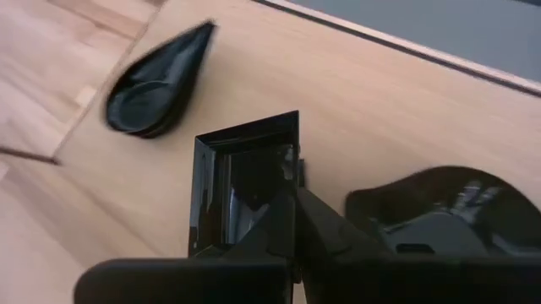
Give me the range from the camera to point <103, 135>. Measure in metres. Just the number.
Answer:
0.222
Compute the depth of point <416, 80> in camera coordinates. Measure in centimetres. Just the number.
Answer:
17.8
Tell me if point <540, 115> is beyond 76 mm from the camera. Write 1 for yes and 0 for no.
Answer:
1
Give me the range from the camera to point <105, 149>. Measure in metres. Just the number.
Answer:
0.218
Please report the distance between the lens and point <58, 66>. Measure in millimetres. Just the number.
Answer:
320
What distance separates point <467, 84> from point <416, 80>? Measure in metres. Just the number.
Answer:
0.029
